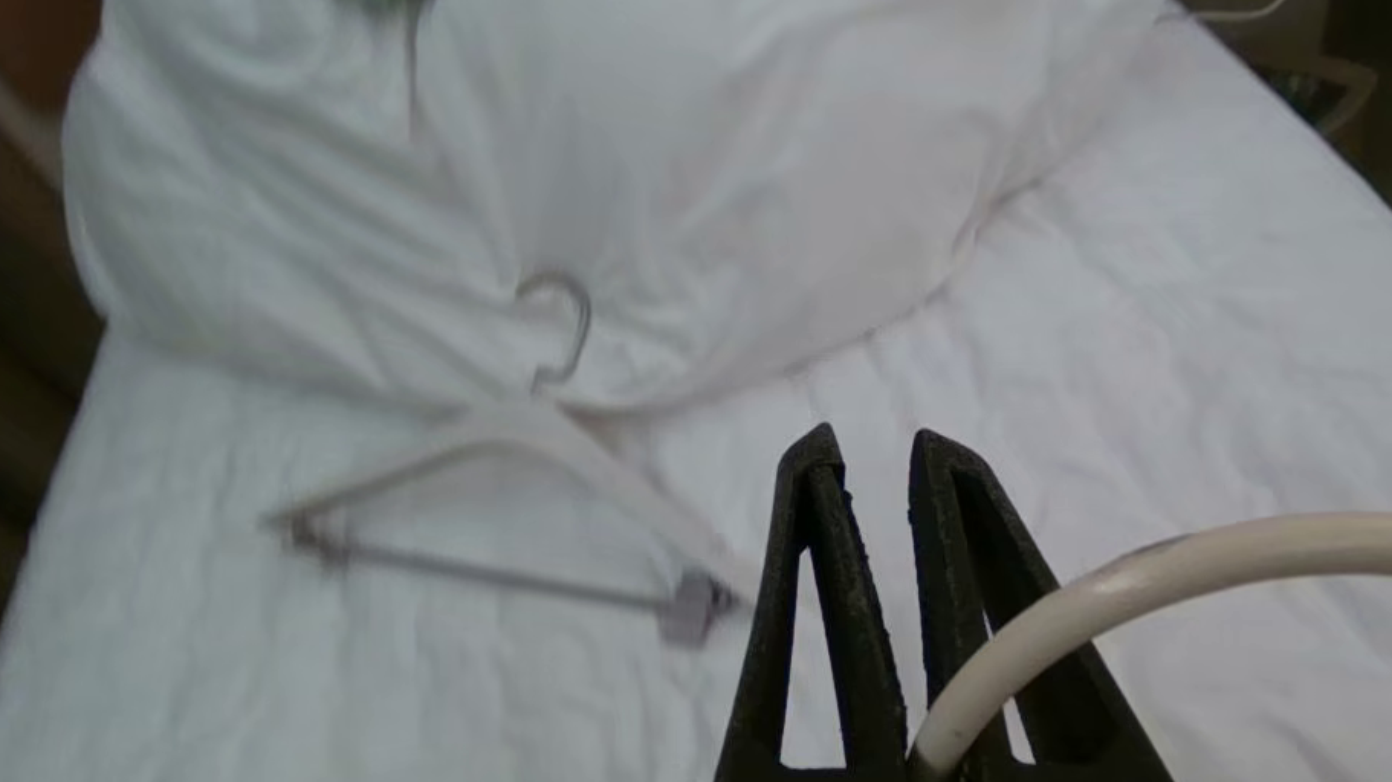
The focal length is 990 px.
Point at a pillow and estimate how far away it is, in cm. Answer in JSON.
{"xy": [723, 127], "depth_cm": 68.5}
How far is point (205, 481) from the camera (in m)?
0.866
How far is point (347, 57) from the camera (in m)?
0.671
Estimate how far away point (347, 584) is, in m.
0.762
